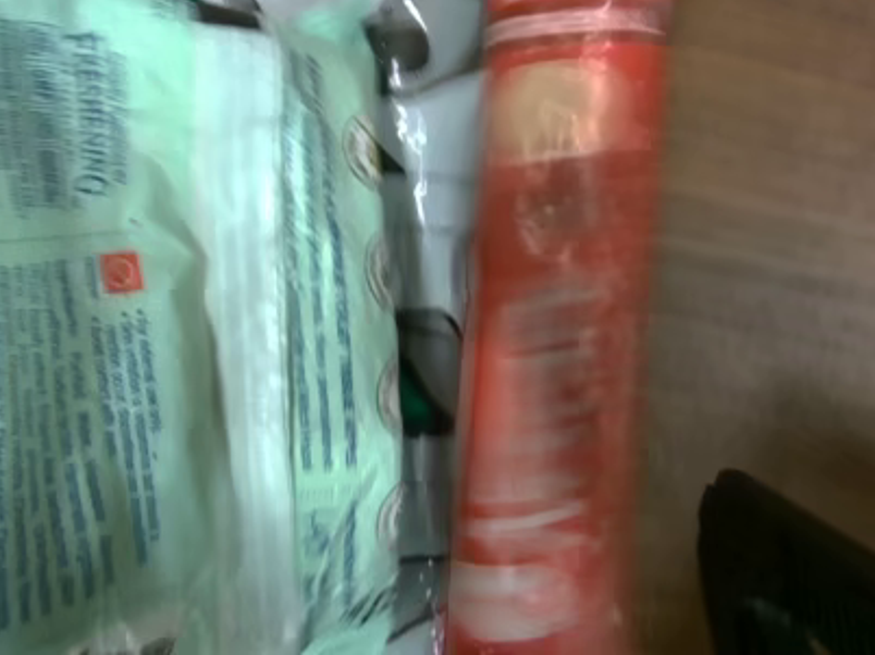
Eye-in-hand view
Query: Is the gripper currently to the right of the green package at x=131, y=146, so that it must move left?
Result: yes
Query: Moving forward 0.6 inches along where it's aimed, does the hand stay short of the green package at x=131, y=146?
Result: yes
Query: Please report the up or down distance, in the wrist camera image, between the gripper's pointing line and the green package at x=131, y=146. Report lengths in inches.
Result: up: 1.7
